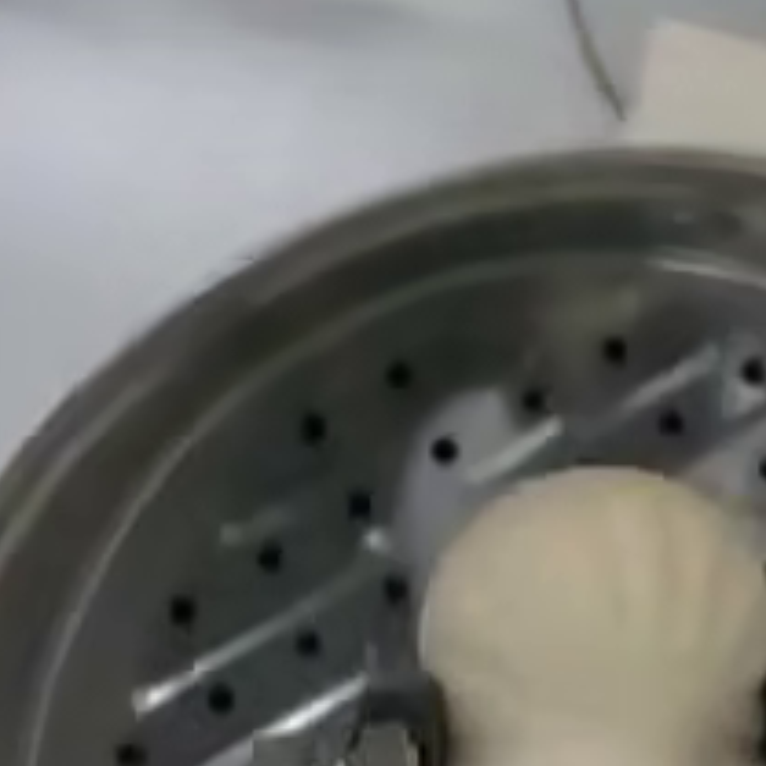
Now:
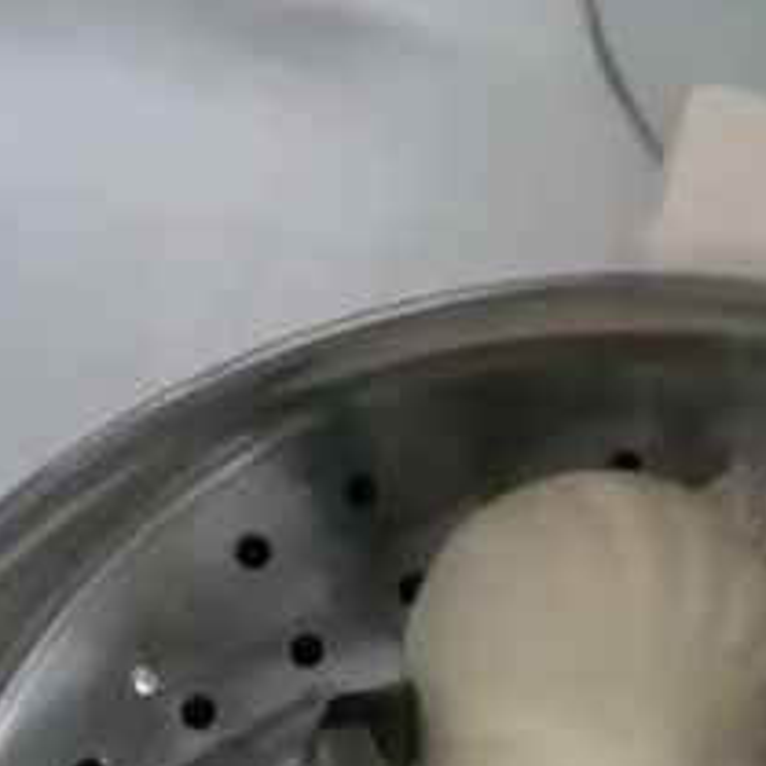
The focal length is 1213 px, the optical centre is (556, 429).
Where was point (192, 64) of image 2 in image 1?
[233, 68]
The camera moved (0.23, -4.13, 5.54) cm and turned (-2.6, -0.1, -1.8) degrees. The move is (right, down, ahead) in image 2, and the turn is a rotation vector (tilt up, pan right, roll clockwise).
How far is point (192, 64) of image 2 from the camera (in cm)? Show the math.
Same point in image 1: (233, 68)
Lens distortion: small
With the camera's turn undone = (233, 68) rotated by (2.6, 0.1, 1.8) degrees = (243, -3)
Disparity in y = -3 − 64 = -67 px
Pixels from centre = -3 − 429 = -432 px
Depth = (focal length × move down − pixels from centre × move ahead) ÷ disparity = (1213 × (-4.13) − (-432) × 5.54) ÷ (-67) = (-5009.69 − (-2393.28)) ÷ (-67) = -2616.41 ÷ (-67) = 39.1 cm
